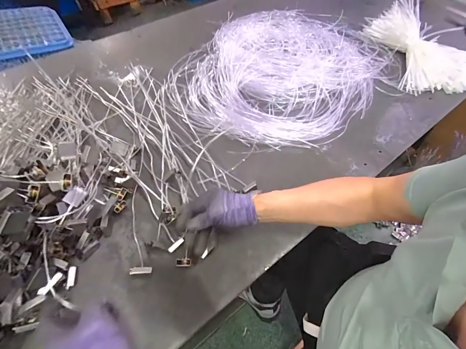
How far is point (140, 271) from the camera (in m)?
0.466
